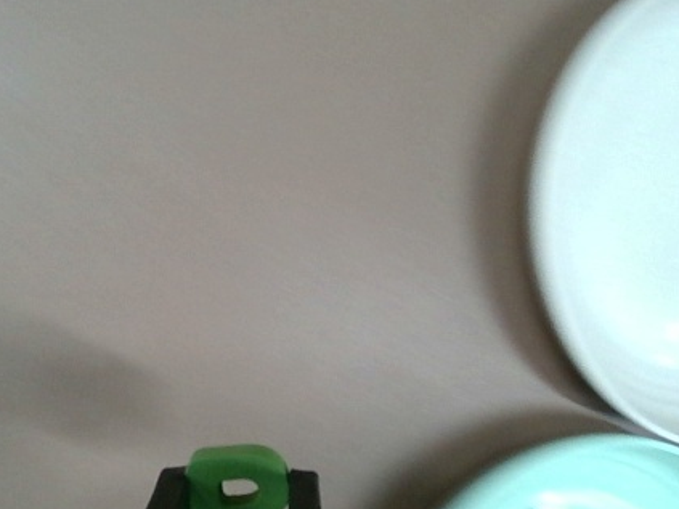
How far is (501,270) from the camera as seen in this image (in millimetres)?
259

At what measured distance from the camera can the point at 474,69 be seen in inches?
10.05

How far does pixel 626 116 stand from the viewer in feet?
0.88

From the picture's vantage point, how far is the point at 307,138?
23.4 cm

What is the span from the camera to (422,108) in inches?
9.77

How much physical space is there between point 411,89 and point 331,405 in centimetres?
12.5

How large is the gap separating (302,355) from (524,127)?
128 mm

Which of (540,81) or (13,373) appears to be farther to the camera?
(540,81)

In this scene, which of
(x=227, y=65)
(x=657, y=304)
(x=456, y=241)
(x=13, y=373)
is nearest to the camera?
(x=13, y=373)

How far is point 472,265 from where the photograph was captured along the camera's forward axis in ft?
0.83

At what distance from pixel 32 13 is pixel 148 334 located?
116 mm

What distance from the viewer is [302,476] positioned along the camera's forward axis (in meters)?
0.15

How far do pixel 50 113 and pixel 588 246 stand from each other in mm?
212

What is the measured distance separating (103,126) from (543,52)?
0.578 feet

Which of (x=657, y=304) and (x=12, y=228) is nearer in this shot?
(x=12, y=228)

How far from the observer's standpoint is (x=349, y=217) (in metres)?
0.24

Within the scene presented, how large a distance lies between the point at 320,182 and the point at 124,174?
0.234ft

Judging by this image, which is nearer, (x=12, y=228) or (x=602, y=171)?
(x=12, y=228)

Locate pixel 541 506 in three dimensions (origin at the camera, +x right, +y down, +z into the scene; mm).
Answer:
(82, 103, 256)

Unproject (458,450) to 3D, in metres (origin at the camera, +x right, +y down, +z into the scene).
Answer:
(0.048, 0.079, 0.253)

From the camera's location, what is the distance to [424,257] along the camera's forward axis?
0.25 m

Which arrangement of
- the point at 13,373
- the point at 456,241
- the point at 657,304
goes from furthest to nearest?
the point at 657,304 > the point at 456,241 > the point at 13,373

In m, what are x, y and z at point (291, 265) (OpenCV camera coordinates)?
(-0.018, 0.004, 0.232)
